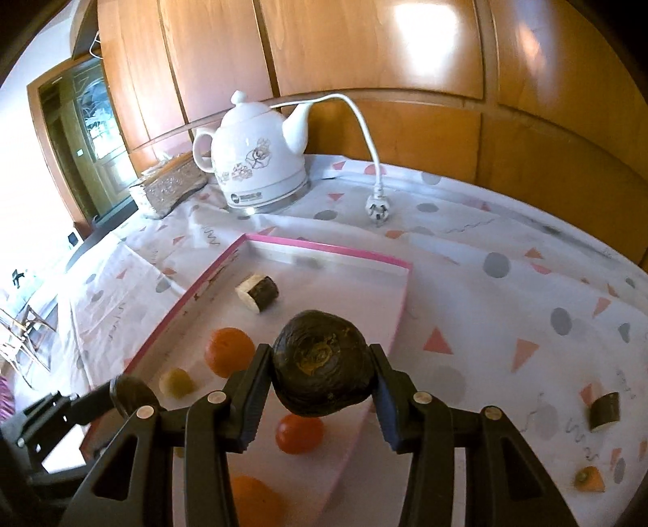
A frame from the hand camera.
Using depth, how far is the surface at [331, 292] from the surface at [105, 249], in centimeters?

Looks like 57.9 cm.

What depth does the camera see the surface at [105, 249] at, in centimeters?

Depth: 43.8 cm.

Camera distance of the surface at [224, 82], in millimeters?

Its depth is about 407 mm.

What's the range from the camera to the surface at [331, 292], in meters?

0.227 m from the camera.

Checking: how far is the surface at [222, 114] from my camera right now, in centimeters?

Roughly 48.8 cm from the viewpoint.

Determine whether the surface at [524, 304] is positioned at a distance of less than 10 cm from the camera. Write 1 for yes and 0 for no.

0

